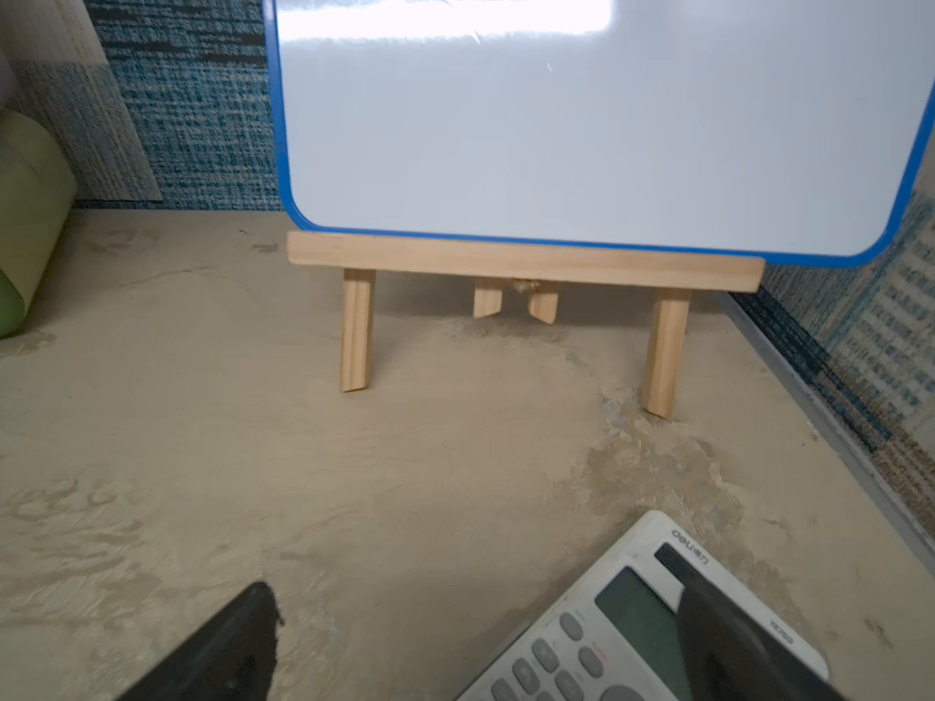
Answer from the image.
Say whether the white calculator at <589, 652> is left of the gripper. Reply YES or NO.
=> NO
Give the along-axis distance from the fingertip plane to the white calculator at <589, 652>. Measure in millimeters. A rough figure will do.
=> 31 millimetres
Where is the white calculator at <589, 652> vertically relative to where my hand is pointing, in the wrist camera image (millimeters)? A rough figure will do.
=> down: 65 millimetres
